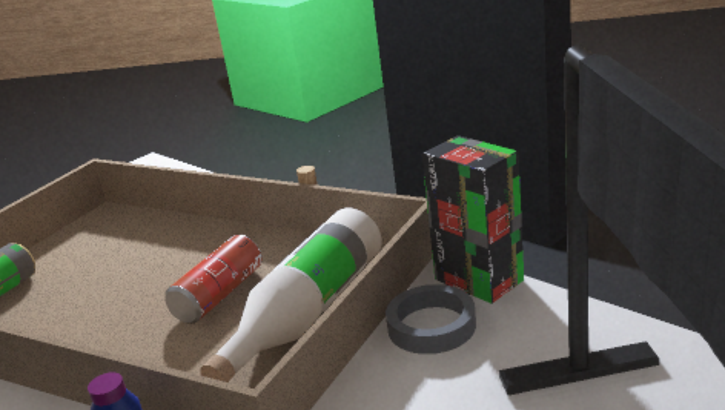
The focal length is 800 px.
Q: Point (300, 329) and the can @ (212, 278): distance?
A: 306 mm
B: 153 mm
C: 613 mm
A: B
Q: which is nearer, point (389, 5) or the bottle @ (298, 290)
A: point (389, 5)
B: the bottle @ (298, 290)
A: B
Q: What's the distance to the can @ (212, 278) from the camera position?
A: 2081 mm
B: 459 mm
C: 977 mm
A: C
